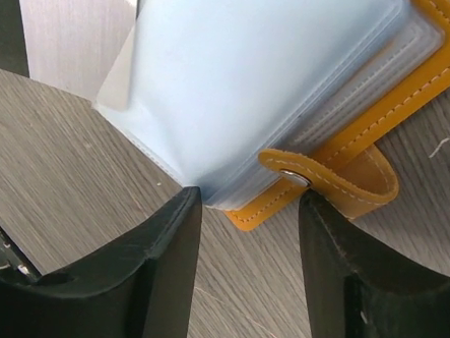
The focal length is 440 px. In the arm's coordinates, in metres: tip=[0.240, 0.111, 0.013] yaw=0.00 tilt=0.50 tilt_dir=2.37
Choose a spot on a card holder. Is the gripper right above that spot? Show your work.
Card holder: at (305, 39)
Where the gripper would land: (247, 197)
Gap right in the image ≈ 0.019 m
Gap up in the image ≈ 0.059 m
Image right, in the arm's axes = (cos(yaw), sin(yaw)) = (cos(0.00), sin(0.00)) = (1.000, 0.000)
Image up, in the arm's axes = (-sin(yaw), cos(yaw)) = (0.000, 1.000)
Move = gap right × image right + gap up × image up = 0.019 × (1.000, 0.000) + 0.059 × (0.000, 1.000) = (0.019, 0.059) m
New position = tip + move = (0.240, 0.111) + (0.019, 0.059) = (0.259, 0.170) m
Length of the move = √(0.019² + 0.059²) = 0.062 m
Lined up (within 0.02 m)? 0.062 ≥ 0.02, so no
